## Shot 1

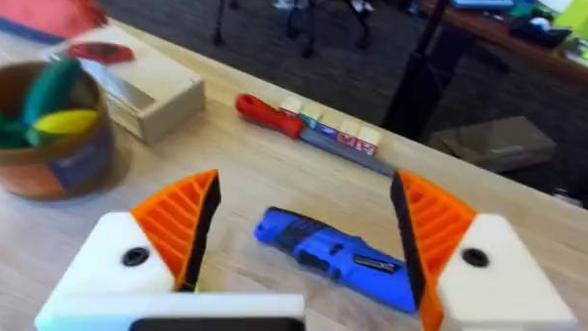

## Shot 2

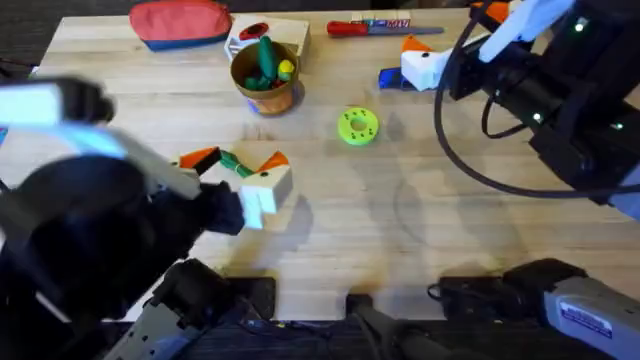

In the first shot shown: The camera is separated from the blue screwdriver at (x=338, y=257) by 372 mm.
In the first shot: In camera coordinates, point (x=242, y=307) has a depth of 97 mm.
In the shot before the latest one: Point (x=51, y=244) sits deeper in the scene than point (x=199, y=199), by 218 mm.
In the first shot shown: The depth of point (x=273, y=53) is 2167 mm.
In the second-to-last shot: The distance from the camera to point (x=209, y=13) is 2338 mm.
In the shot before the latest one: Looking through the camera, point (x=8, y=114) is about 411 mm away.
